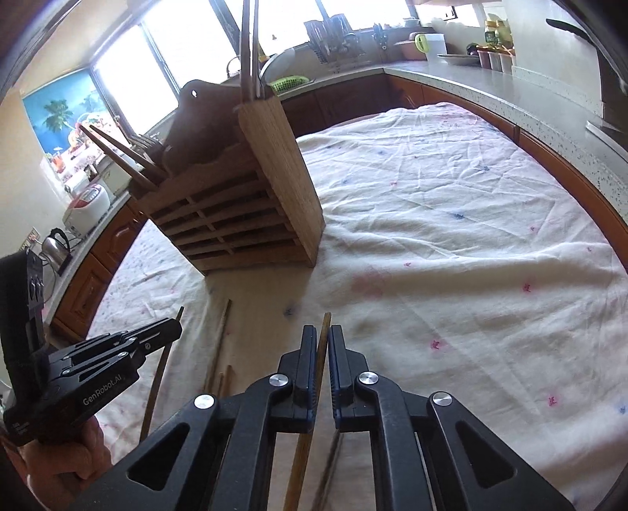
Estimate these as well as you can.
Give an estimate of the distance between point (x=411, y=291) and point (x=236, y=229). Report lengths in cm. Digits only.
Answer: 14.0
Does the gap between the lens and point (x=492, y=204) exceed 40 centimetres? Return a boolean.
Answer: False
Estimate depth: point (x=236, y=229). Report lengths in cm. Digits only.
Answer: 18.3
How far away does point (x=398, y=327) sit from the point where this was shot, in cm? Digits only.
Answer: 14.4
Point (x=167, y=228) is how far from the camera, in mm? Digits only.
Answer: 198
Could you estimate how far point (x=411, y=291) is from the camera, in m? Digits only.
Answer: 0.156
